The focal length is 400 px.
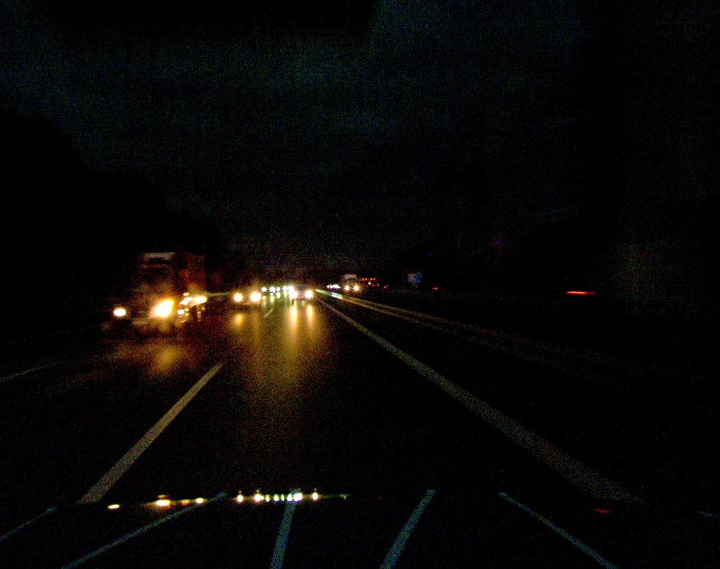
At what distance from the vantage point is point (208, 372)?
7447 millimetres

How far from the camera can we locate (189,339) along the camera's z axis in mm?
12230

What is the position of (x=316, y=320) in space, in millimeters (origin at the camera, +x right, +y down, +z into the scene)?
(-2002, 1588, 18018)

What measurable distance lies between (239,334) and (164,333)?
2.89 metres

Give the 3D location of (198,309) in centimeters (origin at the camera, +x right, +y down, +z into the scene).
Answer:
(-691, 108, 1648)

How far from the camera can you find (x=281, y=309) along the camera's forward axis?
82.1 ft

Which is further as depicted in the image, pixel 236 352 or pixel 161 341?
pixel 161 341

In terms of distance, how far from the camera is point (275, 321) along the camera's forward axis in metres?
17.3

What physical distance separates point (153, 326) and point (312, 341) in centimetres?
540

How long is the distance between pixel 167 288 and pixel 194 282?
1.76 m

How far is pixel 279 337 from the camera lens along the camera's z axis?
1236 centimetres

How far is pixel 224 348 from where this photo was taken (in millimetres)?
10407

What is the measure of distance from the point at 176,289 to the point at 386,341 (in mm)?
7466

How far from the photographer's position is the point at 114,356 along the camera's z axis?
9193 mm

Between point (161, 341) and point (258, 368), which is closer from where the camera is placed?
point (258, 368)

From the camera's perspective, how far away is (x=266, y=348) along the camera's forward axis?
1023 centimetres

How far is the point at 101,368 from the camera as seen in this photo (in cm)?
779

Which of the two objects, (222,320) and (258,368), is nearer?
(258,368)

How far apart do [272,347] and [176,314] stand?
5070mm

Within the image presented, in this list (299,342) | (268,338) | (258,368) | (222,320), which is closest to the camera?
(258,368)

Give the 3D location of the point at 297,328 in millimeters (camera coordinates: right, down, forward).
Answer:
(-2343, 1626, 14972)

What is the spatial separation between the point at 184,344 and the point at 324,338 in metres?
4.14

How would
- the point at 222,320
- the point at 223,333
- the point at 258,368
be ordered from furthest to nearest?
the point at 222,320 → the point at 223,333 → the point at 258,368
